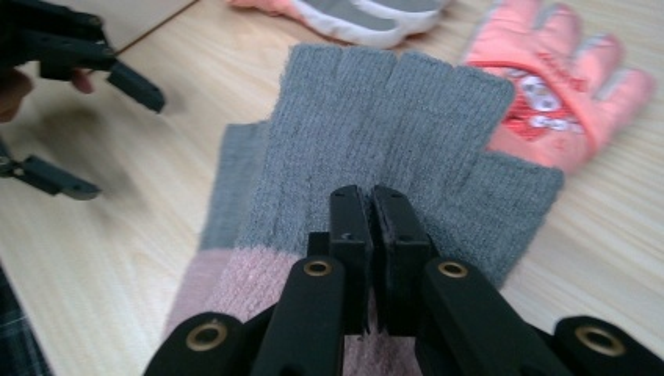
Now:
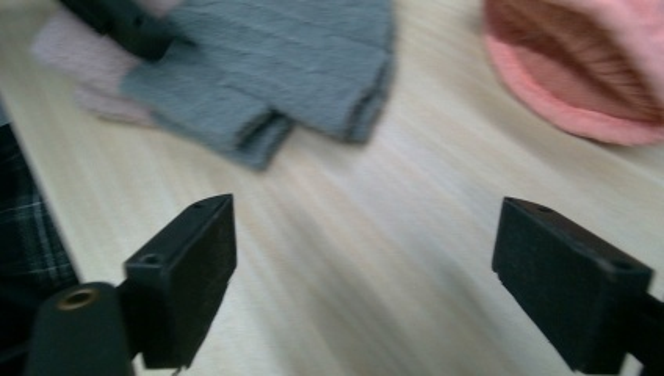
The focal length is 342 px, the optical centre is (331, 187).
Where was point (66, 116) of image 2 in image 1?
[55, 258]
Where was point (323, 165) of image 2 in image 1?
hidden
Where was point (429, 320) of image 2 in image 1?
out of view
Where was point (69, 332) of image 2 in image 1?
on the gripper
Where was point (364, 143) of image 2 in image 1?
hidden
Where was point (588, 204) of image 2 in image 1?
hidden
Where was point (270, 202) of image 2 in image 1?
hidden
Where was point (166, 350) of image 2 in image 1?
on the gripper
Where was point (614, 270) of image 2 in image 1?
on the gripper
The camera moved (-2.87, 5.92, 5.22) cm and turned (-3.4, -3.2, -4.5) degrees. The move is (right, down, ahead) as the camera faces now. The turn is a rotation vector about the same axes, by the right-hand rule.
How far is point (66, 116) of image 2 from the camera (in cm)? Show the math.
Match in image 1: (55, 258)
Lens distortion: small
With the camera's turn undone = (55, 258) rotated by (3.4, 3.2, 4.5) degrees = (84, 215)
Parallax in y = 215 - 116 = 99 px
Pixels from centre = 215 - 187 = 28 px
Depth = (focal length * move down - pixels from centre * move ahead) / parallax = (342 * 5.92 - 28 * 5.22) / 99 = (2024.64 - 146.16) / 99 = 1878.48 / 99 = 19.0 cm
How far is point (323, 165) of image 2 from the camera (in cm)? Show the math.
Match in image 1: hidden, so can't triangulate
Estimated depth ≈ 14.8 cm
